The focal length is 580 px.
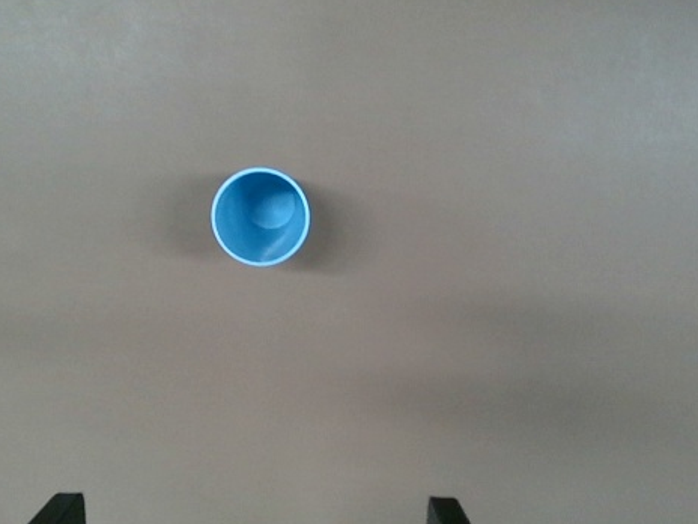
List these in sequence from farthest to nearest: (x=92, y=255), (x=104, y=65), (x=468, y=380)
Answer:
(x=468, y=380) > (x=92, y=255) > (x=104, y=65)

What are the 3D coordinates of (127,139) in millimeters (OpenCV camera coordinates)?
(-212, -117, 545)

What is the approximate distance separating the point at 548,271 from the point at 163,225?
1.257 ft

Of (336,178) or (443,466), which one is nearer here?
(336,178)

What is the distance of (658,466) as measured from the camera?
0.644 metres

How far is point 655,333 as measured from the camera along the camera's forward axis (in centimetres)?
61.2

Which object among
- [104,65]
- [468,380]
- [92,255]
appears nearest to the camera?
[104,65]

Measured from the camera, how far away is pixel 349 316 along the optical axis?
1.946ft

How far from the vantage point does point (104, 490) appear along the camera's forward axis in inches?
24.36

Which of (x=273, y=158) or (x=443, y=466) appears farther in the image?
(x=443, y=466)

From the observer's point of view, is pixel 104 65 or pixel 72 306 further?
pixel 72 306

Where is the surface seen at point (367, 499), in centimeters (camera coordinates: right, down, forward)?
(2.1, 26.4, 63.7)

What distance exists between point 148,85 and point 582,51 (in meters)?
0.398

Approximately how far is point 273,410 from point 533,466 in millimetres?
289

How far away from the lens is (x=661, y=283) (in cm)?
60.2

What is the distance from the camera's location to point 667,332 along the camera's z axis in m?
0.612

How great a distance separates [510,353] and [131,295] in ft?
1.289

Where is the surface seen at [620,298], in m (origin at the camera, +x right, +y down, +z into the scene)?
(0.270, 0.038, 0.603)

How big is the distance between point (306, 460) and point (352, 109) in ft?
1.207

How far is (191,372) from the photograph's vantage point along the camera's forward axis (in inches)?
23.46

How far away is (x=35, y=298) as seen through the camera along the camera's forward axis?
0.570m

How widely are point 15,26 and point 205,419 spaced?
1.388 feet

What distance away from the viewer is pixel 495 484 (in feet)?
2.100
